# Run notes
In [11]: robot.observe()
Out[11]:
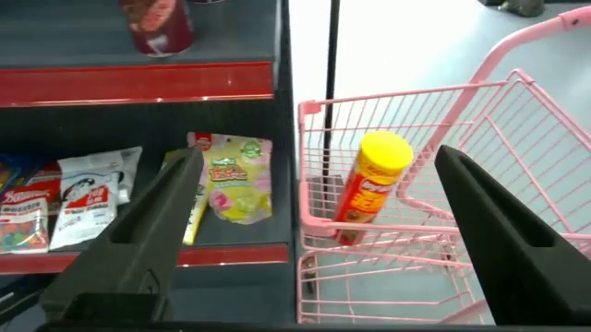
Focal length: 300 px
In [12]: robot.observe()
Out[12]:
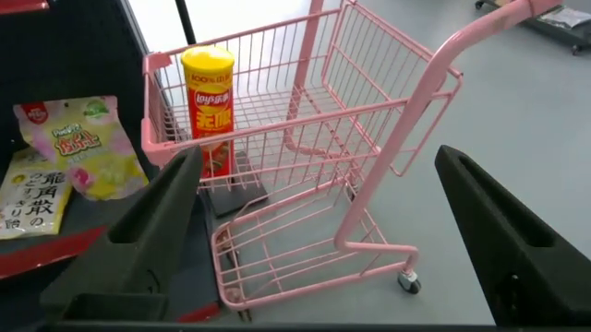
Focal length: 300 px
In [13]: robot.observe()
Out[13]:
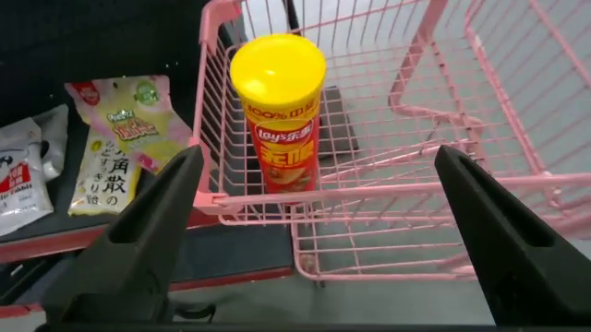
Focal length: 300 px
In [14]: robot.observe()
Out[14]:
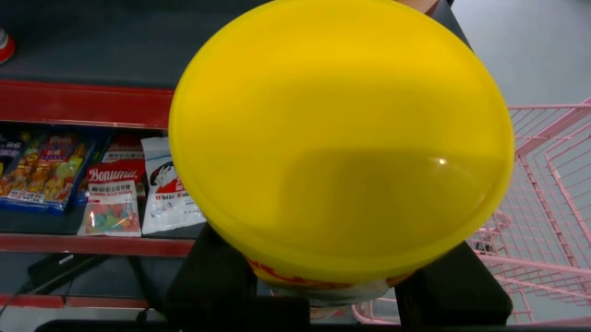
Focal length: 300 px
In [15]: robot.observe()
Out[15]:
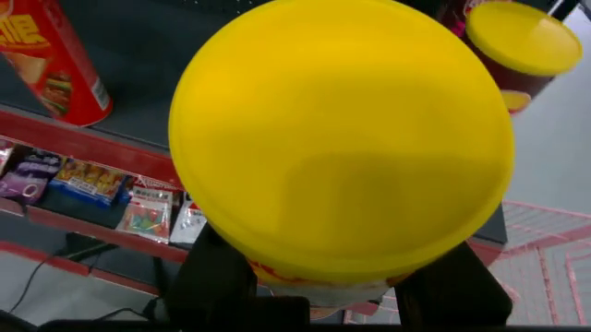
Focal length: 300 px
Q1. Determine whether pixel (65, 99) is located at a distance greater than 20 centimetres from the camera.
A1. yep

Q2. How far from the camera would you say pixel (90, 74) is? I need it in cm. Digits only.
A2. 33

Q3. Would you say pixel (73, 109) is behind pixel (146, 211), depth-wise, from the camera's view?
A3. nope

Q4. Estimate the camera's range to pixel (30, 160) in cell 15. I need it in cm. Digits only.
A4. 79

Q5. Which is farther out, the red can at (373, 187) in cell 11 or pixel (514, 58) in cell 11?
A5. pixel (514, 58) in cell 11

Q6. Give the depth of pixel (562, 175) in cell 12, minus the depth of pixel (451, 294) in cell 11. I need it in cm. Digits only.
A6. 31

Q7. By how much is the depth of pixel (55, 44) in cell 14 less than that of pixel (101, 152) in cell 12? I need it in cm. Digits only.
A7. 24

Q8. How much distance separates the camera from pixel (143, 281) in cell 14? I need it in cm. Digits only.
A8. 96

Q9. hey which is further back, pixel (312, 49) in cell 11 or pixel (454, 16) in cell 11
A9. pixel (454, 16) in cell 11

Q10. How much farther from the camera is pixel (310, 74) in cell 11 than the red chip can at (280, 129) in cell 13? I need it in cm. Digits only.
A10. 176

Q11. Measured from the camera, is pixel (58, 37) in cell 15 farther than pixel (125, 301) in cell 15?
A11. nope

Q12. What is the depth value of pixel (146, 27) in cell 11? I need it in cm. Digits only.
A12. 32

